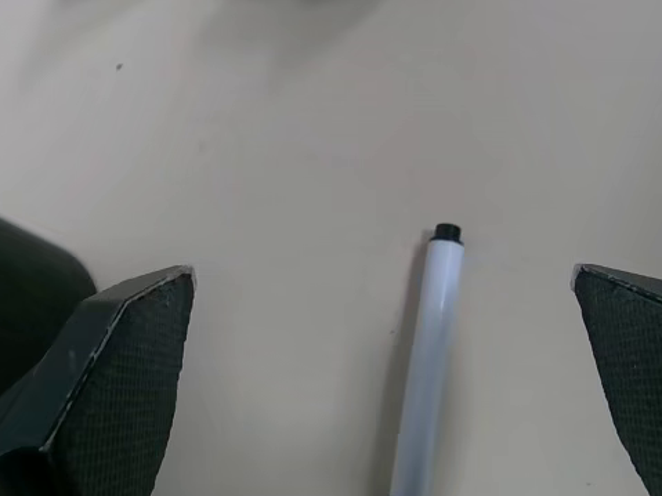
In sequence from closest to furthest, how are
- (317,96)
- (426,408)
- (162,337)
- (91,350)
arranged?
(91,350), (162,337), (426,408), (317,96)

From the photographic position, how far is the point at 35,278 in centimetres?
14.8

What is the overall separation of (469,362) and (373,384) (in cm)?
2.6

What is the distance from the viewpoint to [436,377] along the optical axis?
14.1 centimetres

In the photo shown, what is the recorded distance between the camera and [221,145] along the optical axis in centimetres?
17.7

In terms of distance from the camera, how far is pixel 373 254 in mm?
155

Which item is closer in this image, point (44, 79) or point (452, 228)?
point (452, 228)

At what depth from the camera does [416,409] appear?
0.14 meters

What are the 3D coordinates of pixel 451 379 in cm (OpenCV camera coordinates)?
(3.1, 3.4, 14.1)

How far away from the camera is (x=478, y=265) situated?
0.482 feet

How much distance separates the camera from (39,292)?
0.15m

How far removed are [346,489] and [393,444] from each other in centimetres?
1.7

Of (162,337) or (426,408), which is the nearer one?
(162,337)

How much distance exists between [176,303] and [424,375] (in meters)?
0.07

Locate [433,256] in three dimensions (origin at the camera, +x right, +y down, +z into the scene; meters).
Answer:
(0.028, 0.002, 0.149)

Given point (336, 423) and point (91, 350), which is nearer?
point (91, 350)

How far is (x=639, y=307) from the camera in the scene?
0.266 feet

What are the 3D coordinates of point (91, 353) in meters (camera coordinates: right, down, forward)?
(-0.029, 0.013, 0.066)

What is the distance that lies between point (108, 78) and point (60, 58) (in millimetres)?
25

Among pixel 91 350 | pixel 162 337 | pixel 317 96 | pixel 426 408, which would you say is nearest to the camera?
pixel 91 350

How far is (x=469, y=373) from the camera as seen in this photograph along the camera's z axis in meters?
0.14

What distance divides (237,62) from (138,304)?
5.03 inches
